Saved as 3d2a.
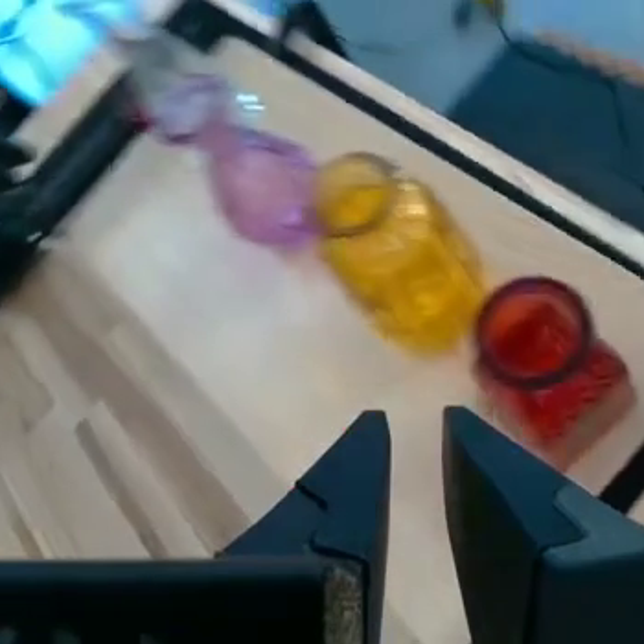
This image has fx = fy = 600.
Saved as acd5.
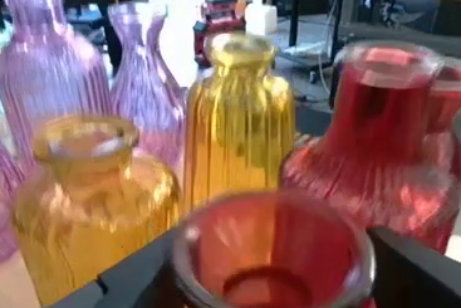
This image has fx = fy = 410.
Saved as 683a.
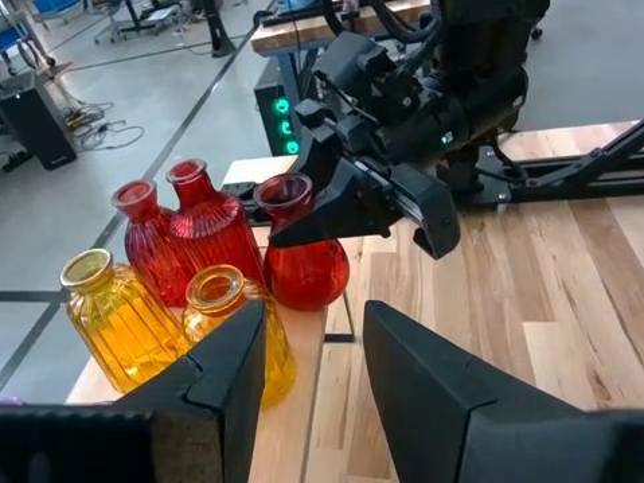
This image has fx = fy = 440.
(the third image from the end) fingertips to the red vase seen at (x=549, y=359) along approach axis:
13.7 cm
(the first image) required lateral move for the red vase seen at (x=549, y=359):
right
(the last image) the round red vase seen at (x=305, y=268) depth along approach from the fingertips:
20.4 cm
